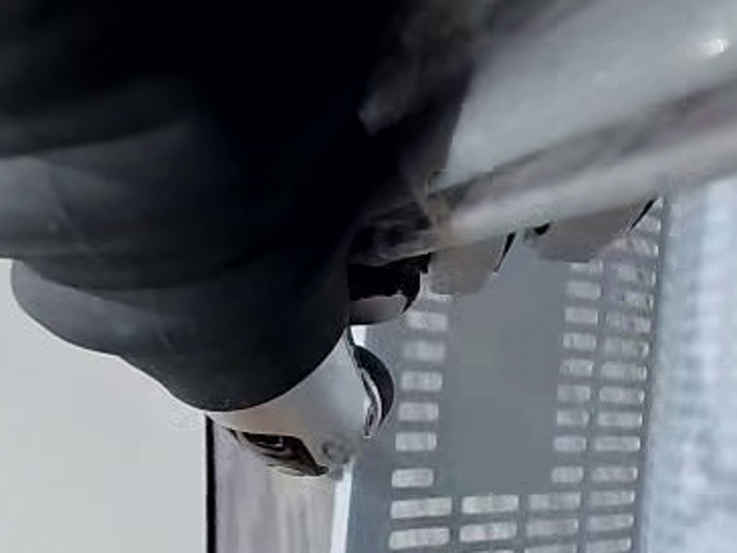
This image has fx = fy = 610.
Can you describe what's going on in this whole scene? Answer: This is a close, blurry view with a large dark shape filling the upper left and a glossy pale bar crossing the upper right. Below them are some smooth whitish and black pieces, and behind those is a grey panel with rows of light slots. A plain pale area is at the lower left, and a hazy bluish-white area runs along the right edge.
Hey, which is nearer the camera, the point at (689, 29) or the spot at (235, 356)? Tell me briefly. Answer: Going with the point at (689, 29).
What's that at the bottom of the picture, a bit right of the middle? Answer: A grey panel with rows of slots
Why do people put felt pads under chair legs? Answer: To keep the floor from getting scratched
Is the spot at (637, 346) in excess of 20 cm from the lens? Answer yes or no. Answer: yes
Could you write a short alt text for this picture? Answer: A blurry close-up shows a dark rounded shape and a shiny pale bar in front of a grey panel with rows of slots.
